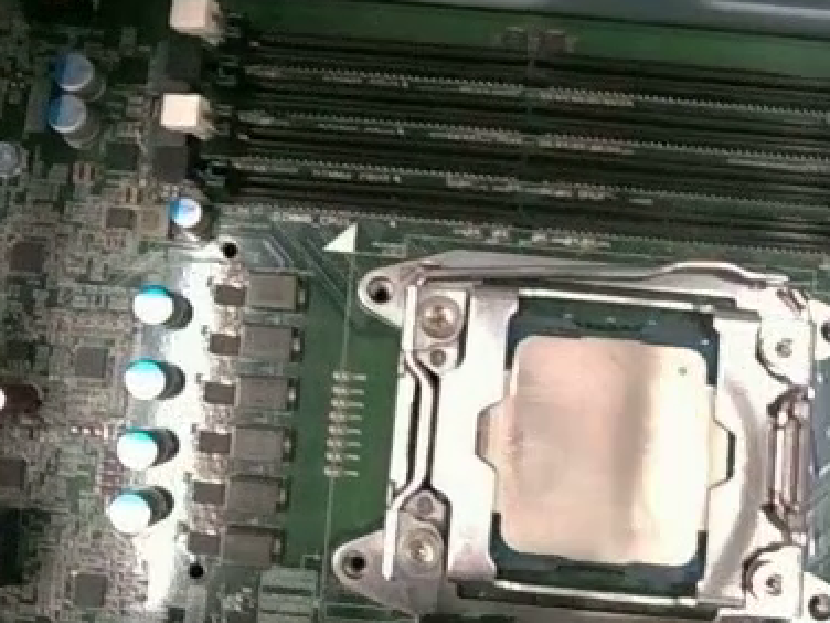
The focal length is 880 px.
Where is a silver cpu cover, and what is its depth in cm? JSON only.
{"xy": [586, 451], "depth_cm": 17.1}
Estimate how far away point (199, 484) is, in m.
0.177
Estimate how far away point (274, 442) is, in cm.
17.2
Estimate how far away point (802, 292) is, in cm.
17.8
